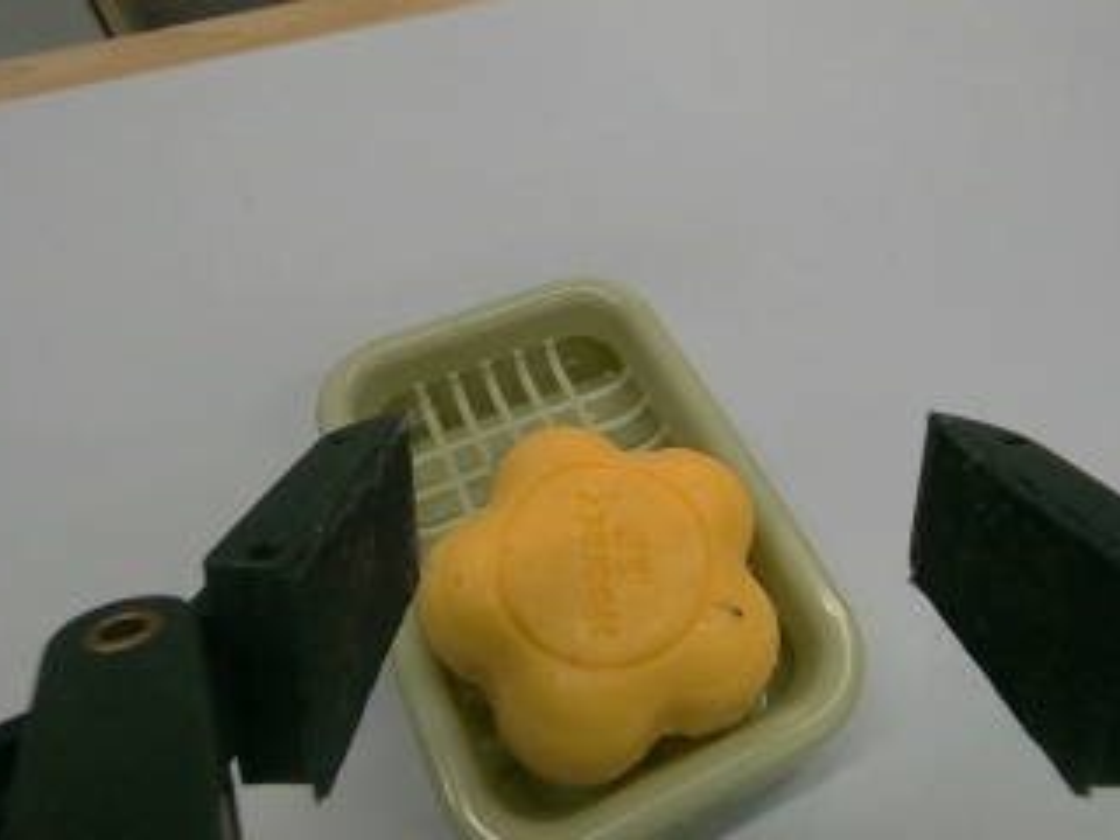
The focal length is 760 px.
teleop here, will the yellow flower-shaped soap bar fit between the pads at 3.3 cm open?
No
